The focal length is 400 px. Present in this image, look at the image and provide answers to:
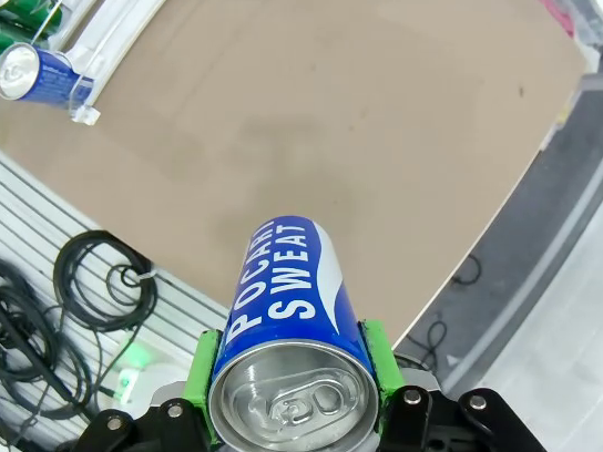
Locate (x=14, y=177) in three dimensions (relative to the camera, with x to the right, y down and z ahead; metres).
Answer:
(-0.475, -0.085, 0.549)

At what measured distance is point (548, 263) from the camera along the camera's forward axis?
149.7 cm

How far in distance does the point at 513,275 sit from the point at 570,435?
0.716 metres

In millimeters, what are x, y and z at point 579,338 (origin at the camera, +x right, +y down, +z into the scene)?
(1006, 399, 1179)

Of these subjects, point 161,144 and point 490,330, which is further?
point 490,330

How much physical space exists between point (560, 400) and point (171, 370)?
125.3cm

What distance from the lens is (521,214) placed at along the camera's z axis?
57.06 inches

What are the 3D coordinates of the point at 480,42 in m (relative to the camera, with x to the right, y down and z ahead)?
(0.227, -0.239, 0.448)

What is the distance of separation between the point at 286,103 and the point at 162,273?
334mm

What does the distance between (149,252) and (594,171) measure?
1814 mm

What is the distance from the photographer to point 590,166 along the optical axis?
1.451 m

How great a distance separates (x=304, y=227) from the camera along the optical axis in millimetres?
189

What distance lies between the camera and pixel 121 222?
17.65 inches

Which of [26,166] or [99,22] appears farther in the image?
[26,166]

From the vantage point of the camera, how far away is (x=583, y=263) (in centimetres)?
136.3

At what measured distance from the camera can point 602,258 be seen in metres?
1.278

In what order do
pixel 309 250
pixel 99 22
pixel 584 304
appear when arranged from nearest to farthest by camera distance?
pixel 309 250 → pixel 99 22 → pixel 584 304

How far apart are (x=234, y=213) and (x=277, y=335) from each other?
36.4cm

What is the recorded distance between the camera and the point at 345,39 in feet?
1.419

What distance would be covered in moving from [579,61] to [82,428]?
1.090 metres

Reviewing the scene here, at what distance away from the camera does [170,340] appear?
2.072ft

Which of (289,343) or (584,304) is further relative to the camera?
(584,304)

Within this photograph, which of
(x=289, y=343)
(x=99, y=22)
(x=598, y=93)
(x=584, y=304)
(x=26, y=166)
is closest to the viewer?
(x=289, y=343)
